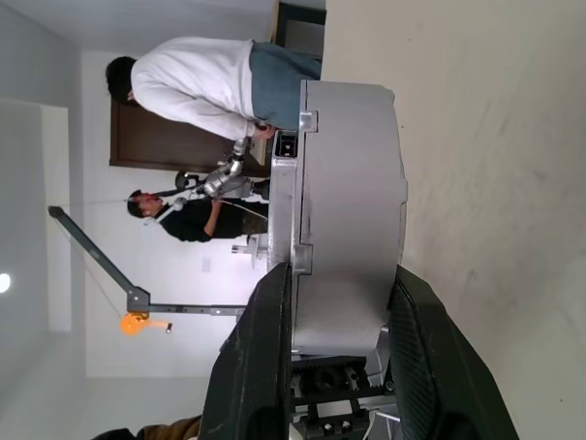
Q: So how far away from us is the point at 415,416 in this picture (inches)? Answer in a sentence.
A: The range from the camera to the point at 415,416 is 2.8 inches.
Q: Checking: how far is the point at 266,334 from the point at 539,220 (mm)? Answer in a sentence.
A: The straight-line distance between the point at 266,334 and the point at 539,220 is 180 millimetres.
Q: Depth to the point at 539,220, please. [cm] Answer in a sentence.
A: The distance from the camera to the point at 539,220 is 19.3 centimetres.
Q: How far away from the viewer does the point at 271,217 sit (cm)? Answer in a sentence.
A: The camera is separated from the point at 271,217 by 10.0 centimetres.
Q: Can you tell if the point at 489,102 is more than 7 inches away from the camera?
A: Yep
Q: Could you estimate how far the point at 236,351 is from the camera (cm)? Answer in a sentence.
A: The camera is separated from the point at 236,351 by 6.9 centimetres.
